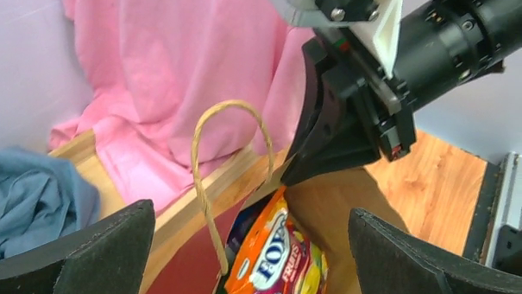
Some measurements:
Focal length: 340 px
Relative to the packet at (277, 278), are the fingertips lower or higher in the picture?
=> higher
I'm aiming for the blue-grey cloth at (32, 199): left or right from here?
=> left
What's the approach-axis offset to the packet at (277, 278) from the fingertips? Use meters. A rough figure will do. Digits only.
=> 0.06
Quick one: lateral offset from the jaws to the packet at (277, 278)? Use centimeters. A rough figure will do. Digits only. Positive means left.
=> -3
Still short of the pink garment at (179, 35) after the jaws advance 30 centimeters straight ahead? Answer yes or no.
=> yes
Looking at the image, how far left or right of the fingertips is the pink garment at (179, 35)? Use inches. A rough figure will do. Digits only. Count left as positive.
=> 4
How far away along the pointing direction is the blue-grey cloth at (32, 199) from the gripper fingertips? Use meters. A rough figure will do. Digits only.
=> 0.16
